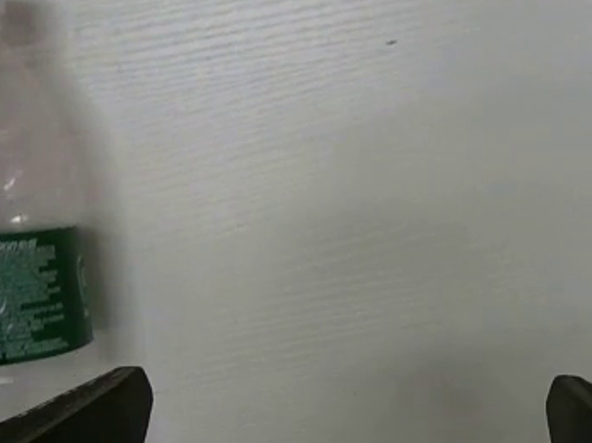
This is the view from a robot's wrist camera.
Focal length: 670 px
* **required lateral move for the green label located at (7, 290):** Left.
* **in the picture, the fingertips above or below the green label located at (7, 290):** Below.
